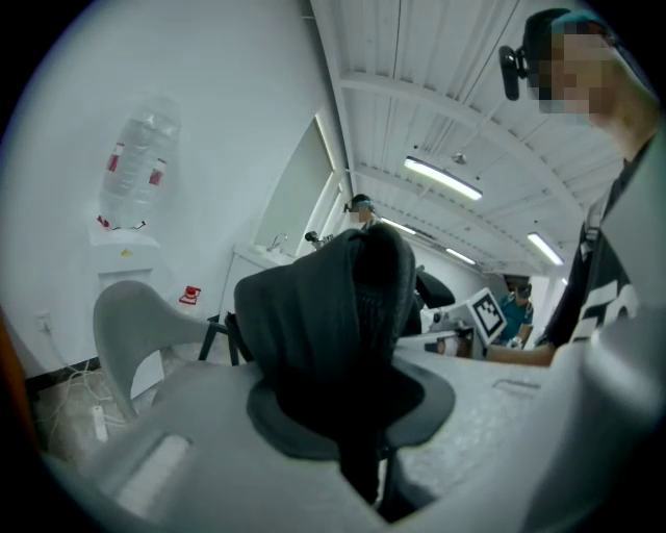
Prompt: Now find how far the surface at [239, 226] is from the surface at [391, 153]. Measure in m.
Response: 2.57

Prompt: Find the distance between the surface at [352, 171] and the camera. Measure in m.
Response: 2.97

Prompt: Could you check which is nearer to the camera, the surface at [350, 187] or the surface at [269, 227]?
Response: surface at [269, 227]

